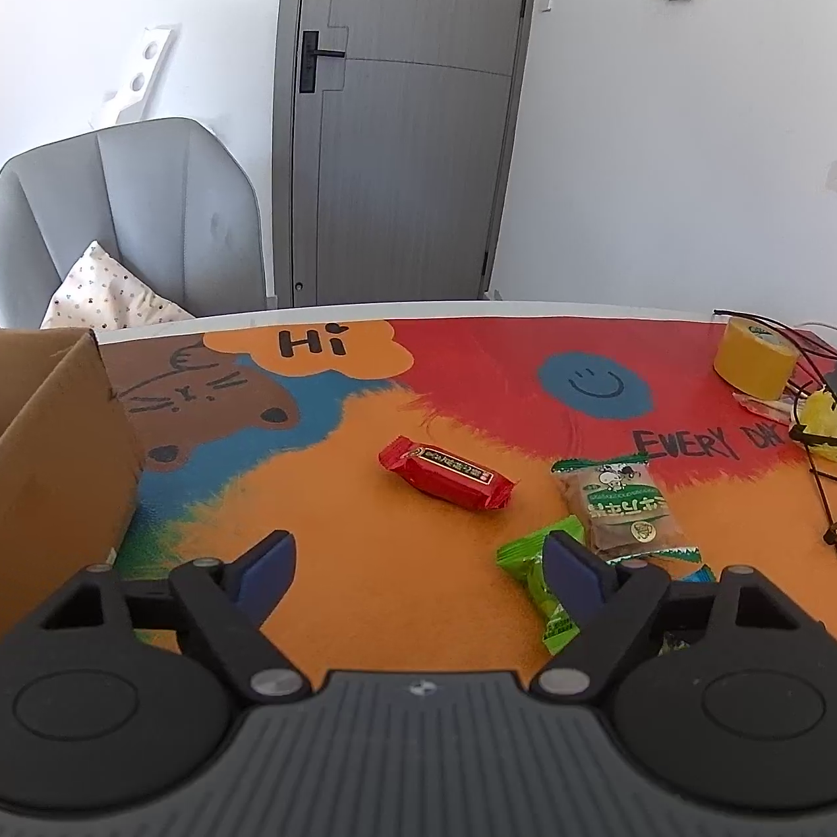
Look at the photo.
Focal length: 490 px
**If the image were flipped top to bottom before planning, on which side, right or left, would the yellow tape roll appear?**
Right.

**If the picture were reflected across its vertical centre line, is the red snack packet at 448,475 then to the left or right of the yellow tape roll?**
Right.

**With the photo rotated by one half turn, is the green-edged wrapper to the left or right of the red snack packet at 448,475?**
Left.

